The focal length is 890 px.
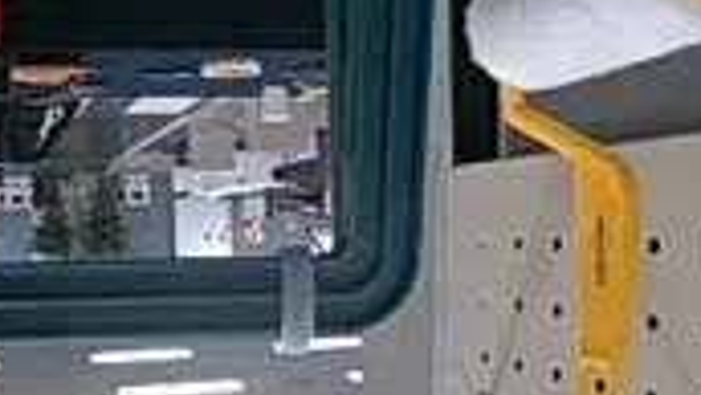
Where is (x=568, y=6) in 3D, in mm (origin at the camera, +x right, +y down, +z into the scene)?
(55, -50, 263)

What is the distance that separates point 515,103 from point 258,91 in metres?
1.718

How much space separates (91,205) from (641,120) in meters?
5.749

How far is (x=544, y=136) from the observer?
0.310m

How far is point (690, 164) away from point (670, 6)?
120 millimetres

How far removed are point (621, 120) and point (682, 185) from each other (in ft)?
0.260

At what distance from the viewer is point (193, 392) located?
3713 mm

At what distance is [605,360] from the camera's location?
0.281 metres

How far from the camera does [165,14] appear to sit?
1.584 metres

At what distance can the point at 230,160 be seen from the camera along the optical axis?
21.759 feet

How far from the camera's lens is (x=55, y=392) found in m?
3.583

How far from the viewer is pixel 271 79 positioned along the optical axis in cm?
189.6

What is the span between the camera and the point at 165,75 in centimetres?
175.7

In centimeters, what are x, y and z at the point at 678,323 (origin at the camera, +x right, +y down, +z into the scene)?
(11.6, 4.8, 34.9)

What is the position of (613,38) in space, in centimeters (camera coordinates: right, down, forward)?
(6.5, -4.0, 25.7)

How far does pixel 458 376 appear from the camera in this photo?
493 millimetres
